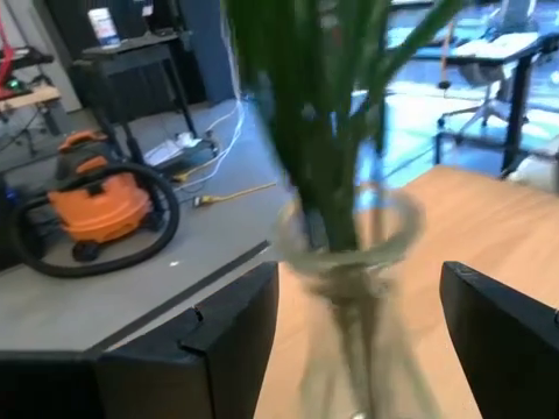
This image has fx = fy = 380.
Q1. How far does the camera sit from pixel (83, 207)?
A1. about 237.2 cm

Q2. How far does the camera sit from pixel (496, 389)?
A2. about 7.3 cm

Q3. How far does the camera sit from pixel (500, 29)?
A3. about 193.3 cm

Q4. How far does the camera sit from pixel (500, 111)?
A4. about 225.4 cm

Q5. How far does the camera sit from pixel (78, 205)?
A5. about 236.7 cm

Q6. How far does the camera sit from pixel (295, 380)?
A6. about 19.4 cm

